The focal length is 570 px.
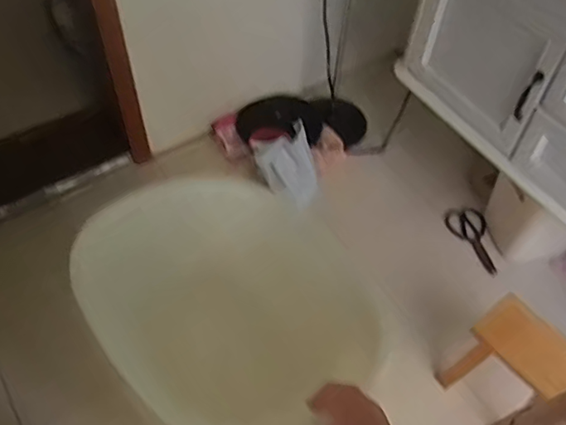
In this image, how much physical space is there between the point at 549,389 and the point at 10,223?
144.6 cm

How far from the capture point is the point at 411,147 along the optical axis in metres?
1.808

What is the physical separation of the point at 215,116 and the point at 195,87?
4.19 inches

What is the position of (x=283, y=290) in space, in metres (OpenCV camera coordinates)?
(0.001, 0.094, 0.686)

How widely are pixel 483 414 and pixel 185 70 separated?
1.195m

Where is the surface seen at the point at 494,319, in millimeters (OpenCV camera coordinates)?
(440, 224, 1190)

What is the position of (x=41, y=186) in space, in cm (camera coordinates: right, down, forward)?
(-73.6, -8.0, 174.3)

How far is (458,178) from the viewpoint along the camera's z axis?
5.838 feet

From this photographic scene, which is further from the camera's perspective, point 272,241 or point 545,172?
point 545,172

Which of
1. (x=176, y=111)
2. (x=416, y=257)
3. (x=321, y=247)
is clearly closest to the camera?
(x=321, y=247)

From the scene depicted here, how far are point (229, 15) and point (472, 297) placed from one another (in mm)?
992

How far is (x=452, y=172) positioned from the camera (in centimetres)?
178.3

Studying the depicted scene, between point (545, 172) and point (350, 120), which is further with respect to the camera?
point (350, 120)

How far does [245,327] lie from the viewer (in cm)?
68.1

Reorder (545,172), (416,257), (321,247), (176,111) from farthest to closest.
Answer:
(176,111), (416,257), (545,172), (321,247)

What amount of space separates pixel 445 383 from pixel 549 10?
0.847 m

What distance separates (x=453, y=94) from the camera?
1.275 m

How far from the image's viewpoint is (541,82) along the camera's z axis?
3.543 feet

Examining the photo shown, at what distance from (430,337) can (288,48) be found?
2.858ft

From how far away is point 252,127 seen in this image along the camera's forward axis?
176.3 cm

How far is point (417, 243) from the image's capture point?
1.568 m

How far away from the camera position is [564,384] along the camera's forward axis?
1.128 m

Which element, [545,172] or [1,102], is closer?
[545,172]
